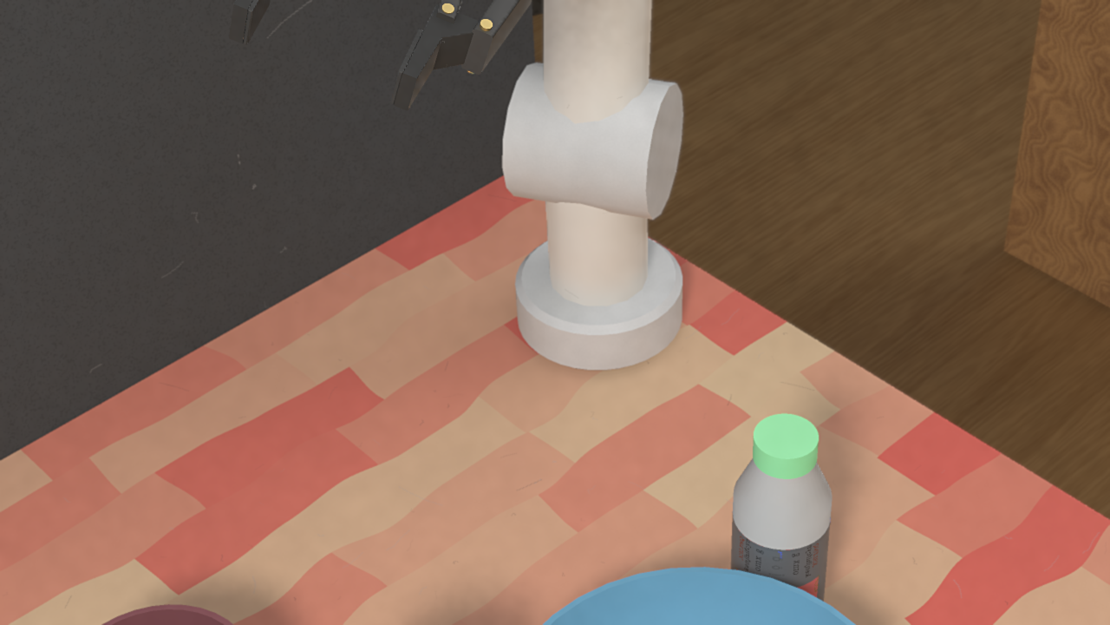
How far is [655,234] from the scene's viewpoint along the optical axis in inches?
106.93

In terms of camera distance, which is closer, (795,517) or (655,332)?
(795,517)

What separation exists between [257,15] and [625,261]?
1.407 feet

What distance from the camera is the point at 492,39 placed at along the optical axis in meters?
0.671

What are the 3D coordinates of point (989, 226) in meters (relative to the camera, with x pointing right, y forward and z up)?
(0.636, 2.700, 0.126)

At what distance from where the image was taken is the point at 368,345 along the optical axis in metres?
1.108

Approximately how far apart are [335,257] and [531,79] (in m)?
0.212

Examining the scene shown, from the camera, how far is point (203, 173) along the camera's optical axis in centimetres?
105.0

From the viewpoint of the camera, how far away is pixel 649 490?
1008 mm

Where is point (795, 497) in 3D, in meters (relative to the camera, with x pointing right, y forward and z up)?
(0.112, 0.856, -0.086)

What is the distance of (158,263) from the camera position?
3.472 feet

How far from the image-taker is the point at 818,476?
0.863 metres

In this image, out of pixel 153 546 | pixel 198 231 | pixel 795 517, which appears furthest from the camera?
pixel 198 231

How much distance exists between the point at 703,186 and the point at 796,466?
6.488 feet

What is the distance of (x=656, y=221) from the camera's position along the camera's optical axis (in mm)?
2740

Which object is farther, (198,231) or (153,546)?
(198,231)

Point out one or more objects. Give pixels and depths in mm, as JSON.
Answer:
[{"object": "bottle", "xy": [783, 507], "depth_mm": 857}]

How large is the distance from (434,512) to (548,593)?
86 millimetres
